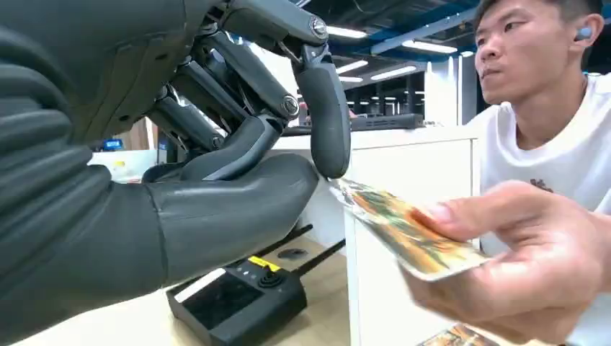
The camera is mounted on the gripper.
The picture puts the surface at <359, 148> at a depth of 28.1 cm.
The estimated depth of the surface at <328, 203> from the camera is 59.0 cm.
Looking through the camera, the surface at <579, 38> is about 42.3 cm away.
The straight-line distance between the surface at <579, 38> and the surface at <359, 148> is 39.1 cm.
Measured from the camera, the surface at <362, 295> is 29.8 cm away.
